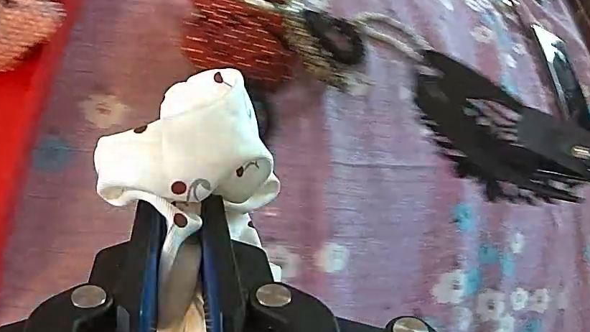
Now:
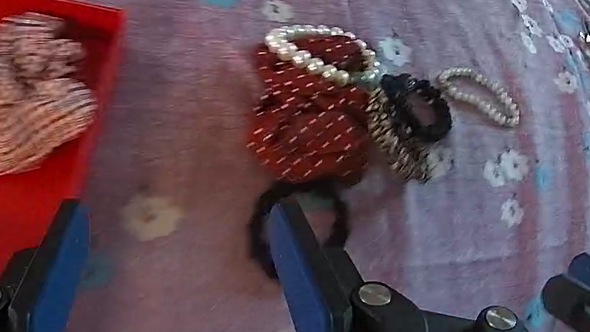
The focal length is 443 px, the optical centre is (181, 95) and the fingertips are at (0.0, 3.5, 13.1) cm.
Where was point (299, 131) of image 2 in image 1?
[228, 40]
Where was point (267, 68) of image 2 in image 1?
out of view
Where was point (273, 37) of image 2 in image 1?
out of view
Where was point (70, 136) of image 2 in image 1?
[43, 36]
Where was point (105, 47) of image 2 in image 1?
out of view
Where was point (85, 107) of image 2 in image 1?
[56, 13]
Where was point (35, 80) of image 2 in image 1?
out of view
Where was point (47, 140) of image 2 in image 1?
[22, 38]
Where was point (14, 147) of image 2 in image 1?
out of view
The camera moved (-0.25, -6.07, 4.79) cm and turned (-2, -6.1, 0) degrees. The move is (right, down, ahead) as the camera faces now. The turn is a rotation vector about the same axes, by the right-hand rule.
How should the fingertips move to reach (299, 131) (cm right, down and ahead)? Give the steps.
Same point in image 1: (228, 40)
Lens distortion: small
With the camera's turn undone = (228, 40) rotated by (2, 6.1, 0) degrees = (277, 23)
Shift in y = 23 - 131 = -108 px
Pixels from centre = 23 - 95 = -72 px
Depth = (focal length * move down - pixels from centre * move ahead) / shift = (443 * (-6.07) - (-72) * 4.79) / (-108) = (-2689.01 - (-344.88)) / (-108) = -2344.13 / (-108) = 21.7 cm
Right of the camera = (x - centre x) * depth / focal length = (299 - 181) * 21.7 / 443 = 5.8 cm
Down from the camera = (y - centre y) * depth / focal length = (131 - 95) * 21.7 / 443 = 1.8 cm
Offset = (right, down, depth) - fingertips = (5.8, 1.8, 21.7) - (0.0, 3.5, 13.1) = (5.8, -1.7, 8.6) cm
Would the fingertips close on that exact spot? no
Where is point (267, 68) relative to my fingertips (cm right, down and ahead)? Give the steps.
Same point in image 1: out of view, so can't triangulate
Depth ≈ 23.4 cm
Right of the camera = (x - centre x) * depth / focal length = (267 - 181) * 23.4 / 443 = 4.5 cm
Down from the camera = (y - centre y) * depth / focal length = (68 - 95) * 23.4 / 443 = -1.4 cm
Offset = (right, down, depth) - fingertips = (4.5, -1.4, 23.4) - (0.0, 3.5, 13.1) = (4.5, -4.9, 10.3) cm
Would the fingertips close on that exact spot? no
